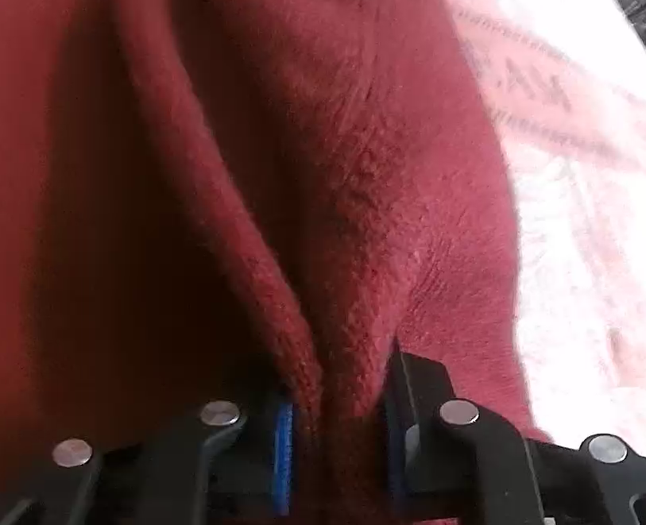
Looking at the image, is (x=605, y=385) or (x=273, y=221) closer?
(x=273, y=221)

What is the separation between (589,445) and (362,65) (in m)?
0.109

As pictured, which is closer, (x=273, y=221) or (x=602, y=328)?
(x=273, y=221)

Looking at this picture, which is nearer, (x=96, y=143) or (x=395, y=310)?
(x=395, y=310)

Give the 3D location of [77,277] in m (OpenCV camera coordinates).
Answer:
(-0.068, 0.006, 0.124)

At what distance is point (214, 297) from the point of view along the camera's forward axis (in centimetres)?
13.2

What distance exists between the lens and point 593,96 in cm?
40.3

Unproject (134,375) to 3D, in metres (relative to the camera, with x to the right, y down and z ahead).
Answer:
(-0.051, 0.032, 0.124)

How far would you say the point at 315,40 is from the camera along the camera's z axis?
126mm

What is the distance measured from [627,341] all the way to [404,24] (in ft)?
0.834

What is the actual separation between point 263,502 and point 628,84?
628 millimetres

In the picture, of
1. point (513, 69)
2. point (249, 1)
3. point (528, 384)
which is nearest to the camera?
point (249, 1)

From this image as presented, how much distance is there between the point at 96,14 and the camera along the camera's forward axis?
0.495 feet

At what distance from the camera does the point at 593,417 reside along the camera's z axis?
23.4 cm

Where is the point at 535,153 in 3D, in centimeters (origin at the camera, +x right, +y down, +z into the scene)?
(14.3, -7.0, 29.9)

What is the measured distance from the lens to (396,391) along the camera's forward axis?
88mm

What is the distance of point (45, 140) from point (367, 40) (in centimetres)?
10.4

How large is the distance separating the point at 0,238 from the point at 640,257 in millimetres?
394

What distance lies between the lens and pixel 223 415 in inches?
3.12

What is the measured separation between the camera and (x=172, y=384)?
4.98 inches

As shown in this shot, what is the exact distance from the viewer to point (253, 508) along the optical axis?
6.7cm

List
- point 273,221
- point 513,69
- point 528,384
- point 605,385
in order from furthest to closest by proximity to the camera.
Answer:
point 513,69
point 605,385
point 528,384
point 273,221
